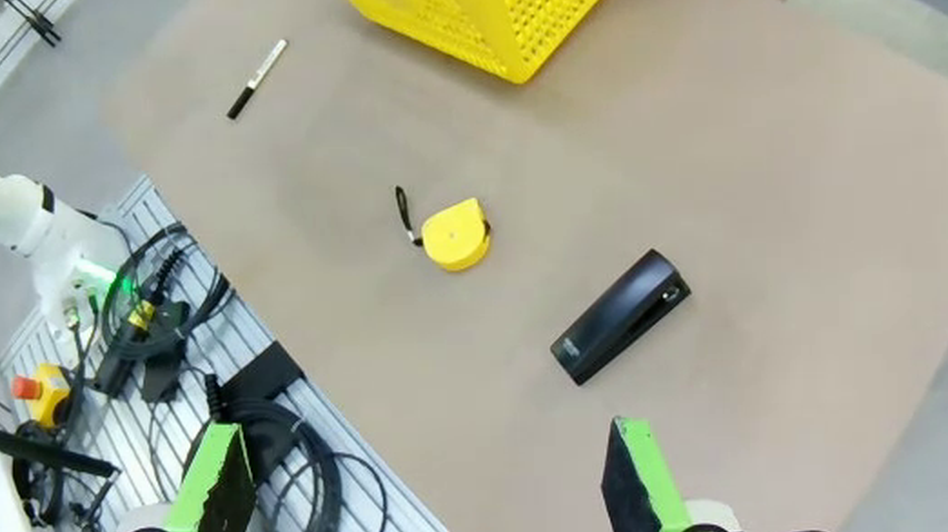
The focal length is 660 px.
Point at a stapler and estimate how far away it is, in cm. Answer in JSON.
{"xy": [649, 287], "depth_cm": 46.7}
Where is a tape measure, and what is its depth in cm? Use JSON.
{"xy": [456, 233], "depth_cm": 59.3}
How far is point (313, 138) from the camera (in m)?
0.772
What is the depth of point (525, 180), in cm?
61.7
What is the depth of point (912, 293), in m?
0.413
